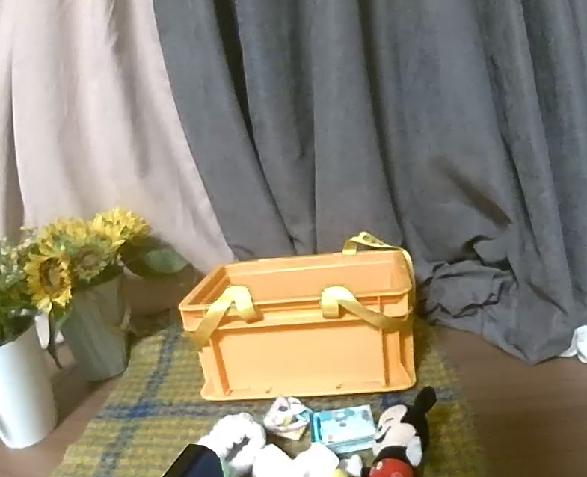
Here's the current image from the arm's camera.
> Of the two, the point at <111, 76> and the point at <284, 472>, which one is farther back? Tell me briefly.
The more distant is the point at <111, 76>.
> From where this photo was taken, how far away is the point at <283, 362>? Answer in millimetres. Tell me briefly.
The depth is 575 millimeters.
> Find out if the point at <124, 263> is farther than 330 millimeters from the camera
Yes
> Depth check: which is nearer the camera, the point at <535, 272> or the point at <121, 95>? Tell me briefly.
The point at <535, 272> is in front.
